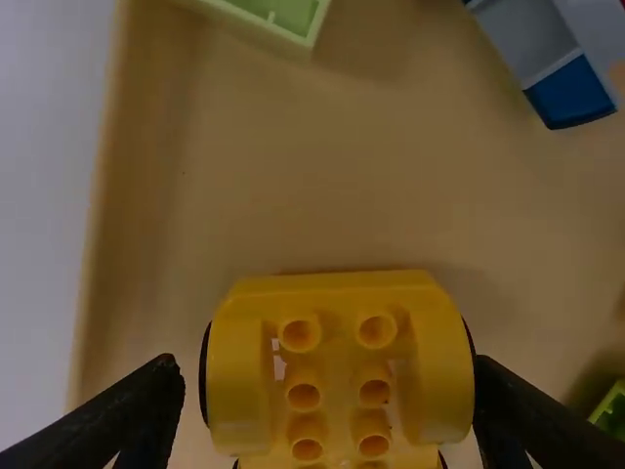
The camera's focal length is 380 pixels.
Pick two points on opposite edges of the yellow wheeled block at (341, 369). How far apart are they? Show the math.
True size ~ 5.6 cm
Opposite edges: (205, 369), (473, 369)
Apparent size = 473 - 205 = 268 px
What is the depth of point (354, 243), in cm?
10.1
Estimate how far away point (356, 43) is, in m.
0.09
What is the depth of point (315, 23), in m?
0.06
